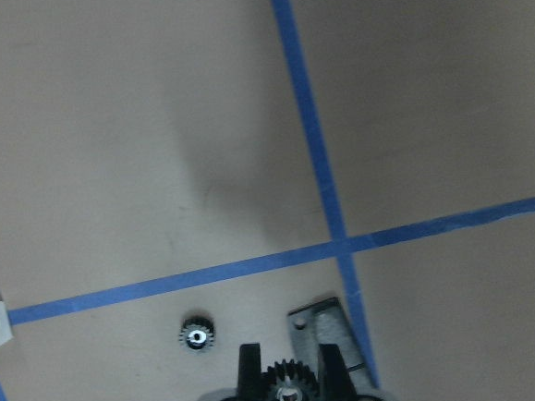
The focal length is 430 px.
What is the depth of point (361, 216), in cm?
25.8
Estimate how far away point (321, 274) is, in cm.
26.6
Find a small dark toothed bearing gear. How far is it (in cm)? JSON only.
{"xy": [196, 334], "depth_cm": 27.0}
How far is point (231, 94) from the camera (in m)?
0.24
